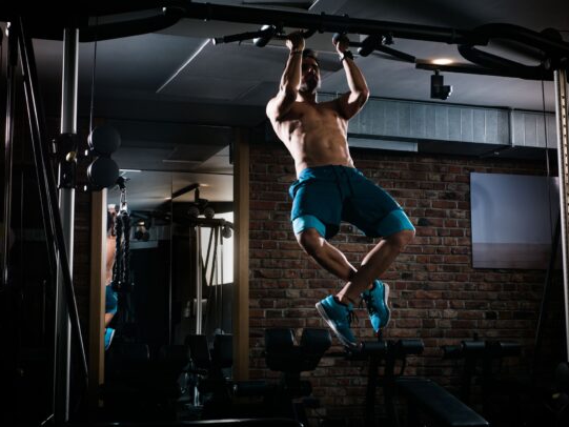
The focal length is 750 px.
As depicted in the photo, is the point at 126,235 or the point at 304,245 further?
the point at 126,235

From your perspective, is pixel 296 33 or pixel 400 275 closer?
pixel 296 33

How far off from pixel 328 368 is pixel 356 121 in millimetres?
2371

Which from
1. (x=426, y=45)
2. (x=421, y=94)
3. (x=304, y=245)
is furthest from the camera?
(x=421, y=94)

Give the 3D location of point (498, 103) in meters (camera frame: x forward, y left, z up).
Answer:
(7.14, -2.05, 1.06)

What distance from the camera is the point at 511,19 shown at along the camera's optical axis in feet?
16.5

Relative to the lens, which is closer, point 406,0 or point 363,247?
point 406,0

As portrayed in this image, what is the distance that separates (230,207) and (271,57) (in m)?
2.41

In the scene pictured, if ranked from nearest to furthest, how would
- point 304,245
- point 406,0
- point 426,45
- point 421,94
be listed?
point 304,245
point 406,0
point 426,45
point 421,94

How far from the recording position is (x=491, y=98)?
22.8 feet

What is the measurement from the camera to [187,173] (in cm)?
779

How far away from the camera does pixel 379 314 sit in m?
3.78

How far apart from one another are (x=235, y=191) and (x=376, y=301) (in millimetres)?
3582

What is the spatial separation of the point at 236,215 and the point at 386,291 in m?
3.49

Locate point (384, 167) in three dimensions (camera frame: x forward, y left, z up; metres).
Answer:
(7.60, -1.02, 0.47)

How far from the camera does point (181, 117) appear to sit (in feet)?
22.9

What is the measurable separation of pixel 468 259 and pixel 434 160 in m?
1.09

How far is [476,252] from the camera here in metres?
7.81

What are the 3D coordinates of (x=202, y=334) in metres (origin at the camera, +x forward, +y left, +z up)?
(7.42, 0.81, -1.20)

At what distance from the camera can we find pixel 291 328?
710cm

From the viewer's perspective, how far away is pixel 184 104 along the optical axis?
6545 millimetres

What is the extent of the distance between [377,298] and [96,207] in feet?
12.4

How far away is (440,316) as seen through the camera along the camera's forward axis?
25.0ft
